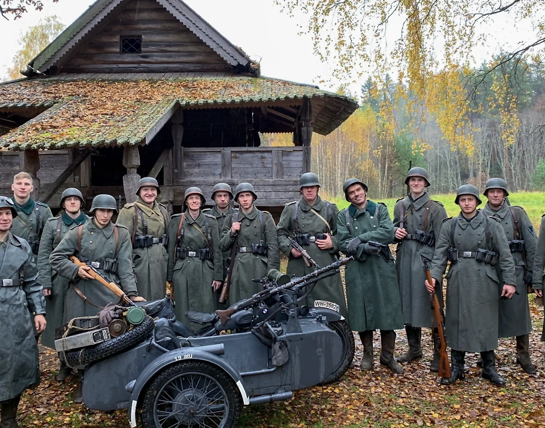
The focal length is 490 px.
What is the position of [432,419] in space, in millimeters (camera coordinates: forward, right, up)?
(4686, 1551, -1987)

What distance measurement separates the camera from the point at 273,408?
497cm

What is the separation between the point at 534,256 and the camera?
556cm

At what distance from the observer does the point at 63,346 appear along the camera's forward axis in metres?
4.06

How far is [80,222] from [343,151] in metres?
39.9

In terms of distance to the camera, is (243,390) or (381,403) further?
(381,403)

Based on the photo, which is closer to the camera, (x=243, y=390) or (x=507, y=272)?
(x=243, y=390)

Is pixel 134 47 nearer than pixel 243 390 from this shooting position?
No

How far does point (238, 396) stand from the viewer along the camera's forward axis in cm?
417

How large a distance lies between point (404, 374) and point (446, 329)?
786 mm

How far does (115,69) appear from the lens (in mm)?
14213

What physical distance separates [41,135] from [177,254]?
5010mm

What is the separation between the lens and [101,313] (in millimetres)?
4211

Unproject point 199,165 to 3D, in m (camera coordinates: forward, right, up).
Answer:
(12.33, -1.84, 1.22)

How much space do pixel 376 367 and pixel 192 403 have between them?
9.38 ft

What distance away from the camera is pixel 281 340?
425 cm

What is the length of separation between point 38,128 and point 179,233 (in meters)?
5.36

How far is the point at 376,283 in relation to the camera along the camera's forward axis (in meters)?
5.80

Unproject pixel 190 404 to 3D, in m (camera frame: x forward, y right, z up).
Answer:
(4.08, -0.68, -1.57)

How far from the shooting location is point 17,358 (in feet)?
14.2

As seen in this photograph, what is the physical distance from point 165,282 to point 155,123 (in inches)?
182

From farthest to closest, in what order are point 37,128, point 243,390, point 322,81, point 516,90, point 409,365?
point 516,90, point 322,81, point 37,128, point 409,365, point 243,390

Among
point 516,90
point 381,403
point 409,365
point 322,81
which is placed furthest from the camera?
point 516,90
